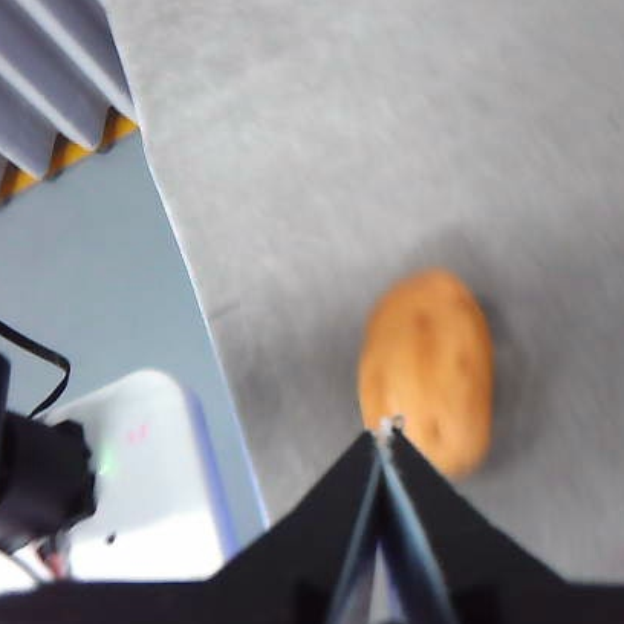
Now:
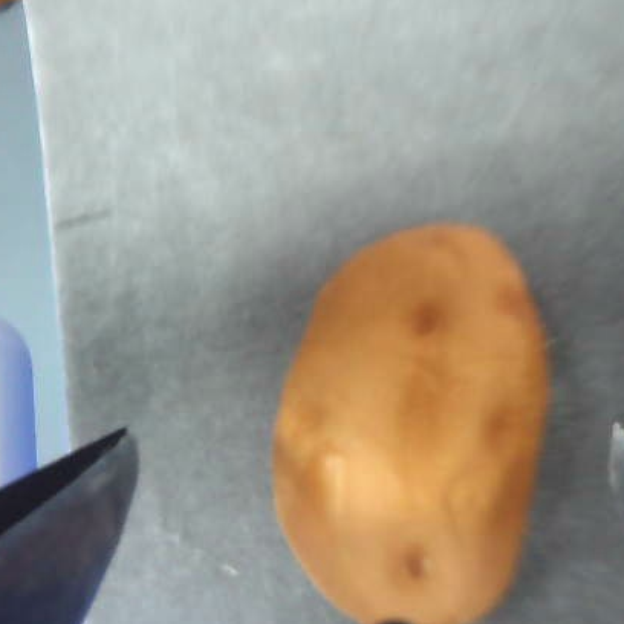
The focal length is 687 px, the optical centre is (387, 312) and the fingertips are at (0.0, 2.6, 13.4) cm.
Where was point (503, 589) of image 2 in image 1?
[483, 443]
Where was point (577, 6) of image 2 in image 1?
[483, 136]
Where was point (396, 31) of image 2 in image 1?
[383, 169]
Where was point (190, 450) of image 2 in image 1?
[310, 424]
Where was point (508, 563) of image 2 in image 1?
[482, 429]
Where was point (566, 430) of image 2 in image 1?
[514, 372]
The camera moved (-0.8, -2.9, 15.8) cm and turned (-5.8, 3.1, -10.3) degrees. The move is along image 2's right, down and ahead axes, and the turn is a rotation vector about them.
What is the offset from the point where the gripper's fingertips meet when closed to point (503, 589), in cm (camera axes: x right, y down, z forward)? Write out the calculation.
Same point in image 1: (483, 443)
Lens distortion: small
Corrected for the turn = (483, 443) rotated by (5.8, -3.1, 10.3) degrees = (426, 383)
Shift in y = 383 - 589 = -206 px
Pixels from centre = 383 - 312 = 71 px
Depth = (focal length × move down - pixels from centre × move ahead) / shift = (687 × (-2.9) - 71 × 15.8) / (-206) = (-1992.3 - 1121.8) / (-206) = -3114.1 / (-206) = 15.1 cm
Right of the camera = (x - centre x) × depth / focal length = (503 - 387) × 15.1 / 687 = 2.5 cm
Down from the camera = (y - centre y) × depth / focal length = (589 - 312) × 15.1 / 687 = 6.1 cm
Offset = (right, down, depth) - fingertips = (2.5, 6.1, 15.1) - (0.0, 2.6, 13.4) = (2.5, 3.5, 1.7) cm
Between the fingers? no
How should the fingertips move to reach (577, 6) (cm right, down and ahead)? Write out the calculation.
Same point in image 1: (483, 136)
Lens distortion: small
Corrected for the turn = (483, 136) rotated by (5.8, -3.1, 10.3) degrees = (485, 79)
Shift in x = 485 - 577 = -92 px
Pixels from centre = 485 - 387 = 98 px
Depth = (focal length × move right - pixels from centre × move ahead) / shift = (687 × (-0.8) - 98 × 15.8) / (-92) = (-549.6 - 1548.4) / (-92) = -2098 / (-92) = 22.8 cm
Right of the camera = (x - centre x) × depth / focal length = (577 - 387) × 22.8 / 687 = 6.3 cm
Down from the camera = (y - centre y) × depth / focal length = (6 - 312) × 22.8 / 687 = -10.2 cm
Offset = (right, down, depth) - fingertips = (6.3, -10.2, 22.8) - (0.0, 2.6, 13.4) = (6.3, -12.8, 9.4) cm
Between the fingers? no
